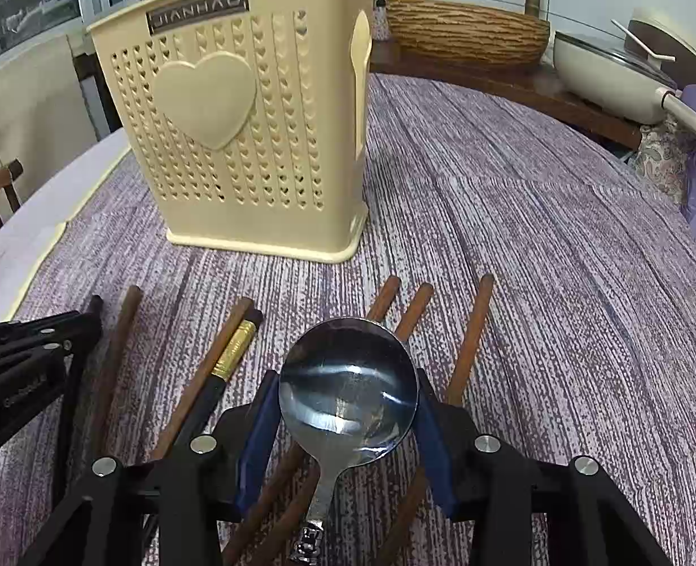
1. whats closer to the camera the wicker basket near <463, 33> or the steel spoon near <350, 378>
the steel spoon
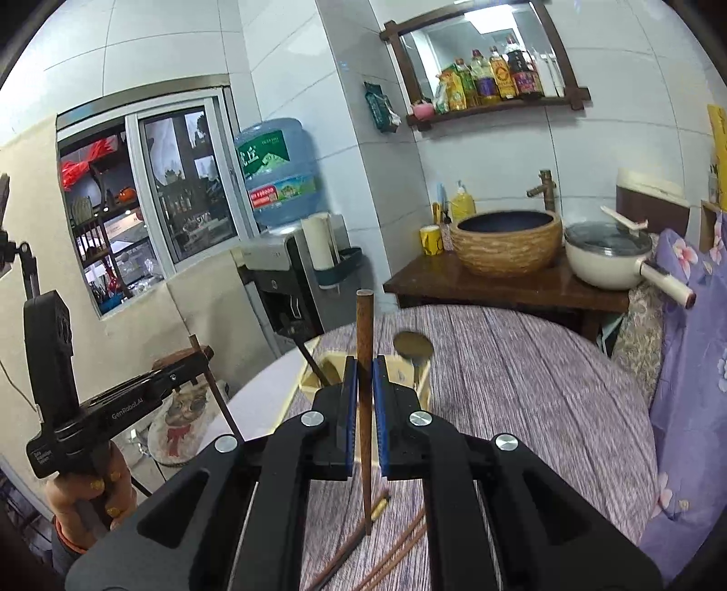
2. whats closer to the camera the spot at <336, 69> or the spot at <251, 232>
the spot at <336, 69>
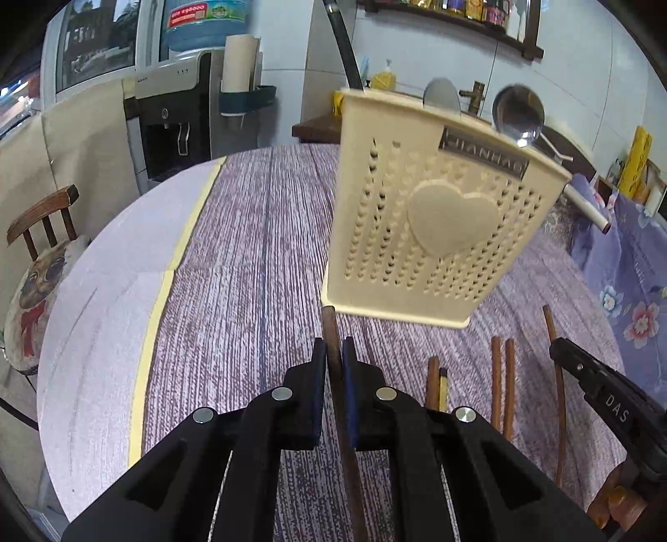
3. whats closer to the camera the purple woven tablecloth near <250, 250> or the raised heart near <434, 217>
the raised heart
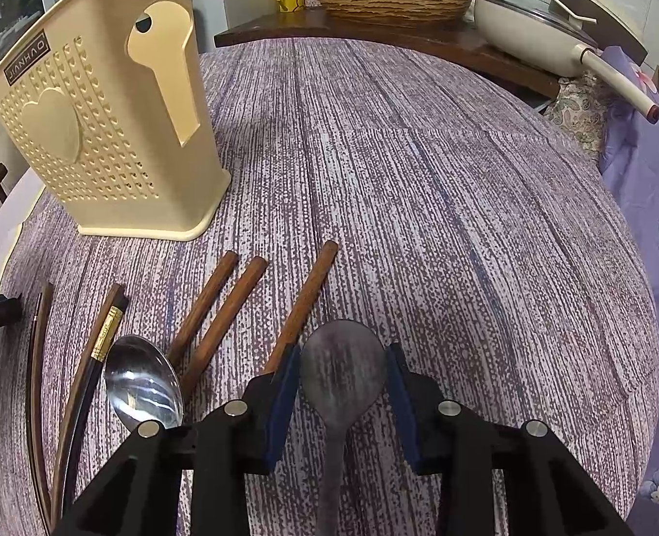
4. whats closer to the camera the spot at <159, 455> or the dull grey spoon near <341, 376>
the spot at <159, 455>
